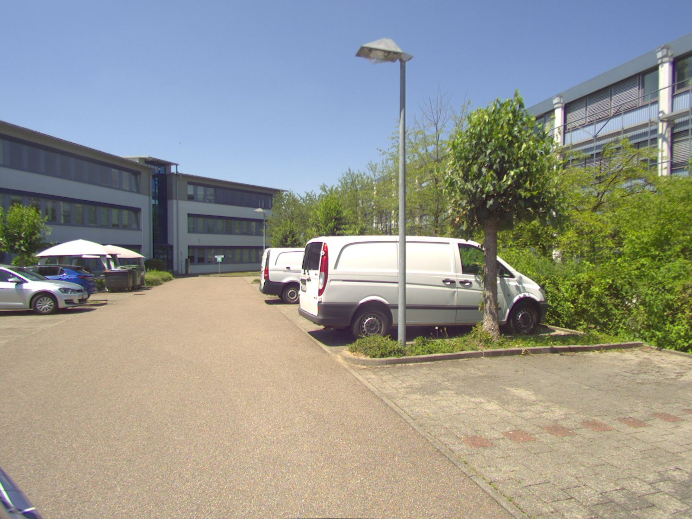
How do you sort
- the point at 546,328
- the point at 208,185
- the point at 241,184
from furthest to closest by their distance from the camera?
the point at 241,184
the point at 208,185
the point at 546,328

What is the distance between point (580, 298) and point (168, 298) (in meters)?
14.0

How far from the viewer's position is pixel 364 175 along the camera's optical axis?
116ft

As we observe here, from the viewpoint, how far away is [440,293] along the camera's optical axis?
25.8 feet

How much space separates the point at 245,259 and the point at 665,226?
4554 cm

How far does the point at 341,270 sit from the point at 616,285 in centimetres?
528

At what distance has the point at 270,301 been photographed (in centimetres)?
1491

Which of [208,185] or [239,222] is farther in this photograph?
[239,222]

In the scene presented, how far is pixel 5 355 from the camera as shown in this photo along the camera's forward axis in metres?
6.81

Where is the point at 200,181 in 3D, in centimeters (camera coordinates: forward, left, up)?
(4479, 1532, 801)

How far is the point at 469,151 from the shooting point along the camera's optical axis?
6996mm

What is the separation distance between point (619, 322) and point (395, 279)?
431 centimetres

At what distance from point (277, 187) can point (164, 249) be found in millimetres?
17369

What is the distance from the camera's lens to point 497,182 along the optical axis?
6.26 meters

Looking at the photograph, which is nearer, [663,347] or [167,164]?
[663,347]

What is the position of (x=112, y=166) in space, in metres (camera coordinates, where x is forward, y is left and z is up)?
(34.98, 19.22, 7.47)

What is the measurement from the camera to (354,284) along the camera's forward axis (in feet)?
24.1

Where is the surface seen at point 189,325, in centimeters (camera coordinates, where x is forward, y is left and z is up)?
(969, 356, -146)

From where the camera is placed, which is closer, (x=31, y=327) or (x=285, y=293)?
(x=31, y=327)

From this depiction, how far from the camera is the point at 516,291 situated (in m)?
8.39

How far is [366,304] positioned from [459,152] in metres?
2.92

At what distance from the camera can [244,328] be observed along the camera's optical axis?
9.32 metres

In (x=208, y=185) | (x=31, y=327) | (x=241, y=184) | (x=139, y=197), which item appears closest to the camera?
(x=31, y=327)
